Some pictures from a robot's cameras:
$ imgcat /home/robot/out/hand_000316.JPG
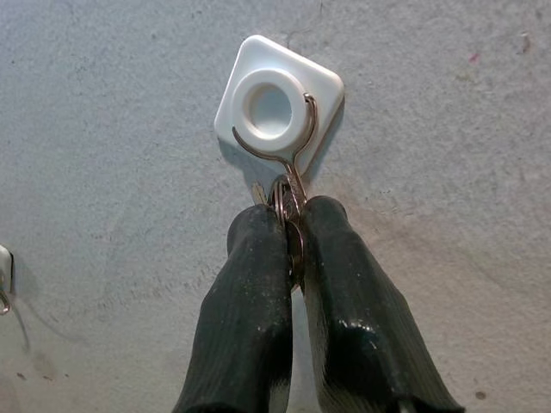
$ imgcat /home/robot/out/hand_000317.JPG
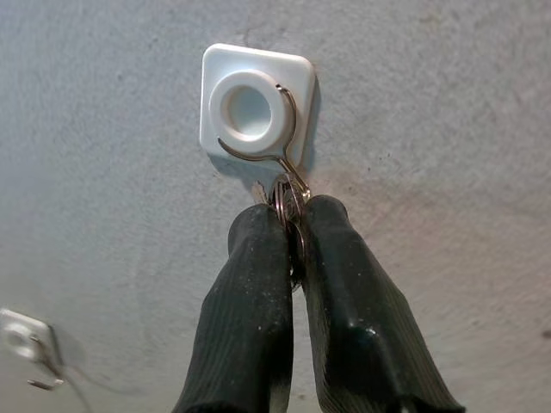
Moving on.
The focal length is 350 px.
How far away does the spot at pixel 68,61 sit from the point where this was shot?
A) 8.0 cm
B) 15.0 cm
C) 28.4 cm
B
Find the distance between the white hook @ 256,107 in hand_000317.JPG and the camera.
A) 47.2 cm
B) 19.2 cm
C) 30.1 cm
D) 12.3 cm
D
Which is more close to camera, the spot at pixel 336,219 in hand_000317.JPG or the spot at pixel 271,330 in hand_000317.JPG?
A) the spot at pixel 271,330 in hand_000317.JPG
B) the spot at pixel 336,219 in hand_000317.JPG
A
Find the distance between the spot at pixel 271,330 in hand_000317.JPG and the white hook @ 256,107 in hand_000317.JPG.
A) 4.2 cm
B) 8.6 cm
B
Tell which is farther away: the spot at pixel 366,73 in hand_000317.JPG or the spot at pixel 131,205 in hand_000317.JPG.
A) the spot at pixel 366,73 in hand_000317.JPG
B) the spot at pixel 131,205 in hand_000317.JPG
B
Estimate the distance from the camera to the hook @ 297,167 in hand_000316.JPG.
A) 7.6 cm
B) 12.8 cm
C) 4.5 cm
B
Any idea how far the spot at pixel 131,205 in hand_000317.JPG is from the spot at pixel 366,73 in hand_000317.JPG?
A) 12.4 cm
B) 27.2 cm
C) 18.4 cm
A
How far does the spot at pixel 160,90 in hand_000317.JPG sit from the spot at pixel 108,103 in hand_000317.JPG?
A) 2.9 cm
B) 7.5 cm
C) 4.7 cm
A
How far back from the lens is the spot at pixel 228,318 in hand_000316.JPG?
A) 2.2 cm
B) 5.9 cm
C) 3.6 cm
B
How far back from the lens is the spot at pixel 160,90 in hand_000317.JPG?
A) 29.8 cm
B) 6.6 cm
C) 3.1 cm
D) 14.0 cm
D
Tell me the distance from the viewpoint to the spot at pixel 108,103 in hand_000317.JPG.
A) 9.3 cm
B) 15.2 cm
B
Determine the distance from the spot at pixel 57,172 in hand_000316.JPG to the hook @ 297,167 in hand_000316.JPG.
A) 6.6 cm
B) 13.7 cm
B
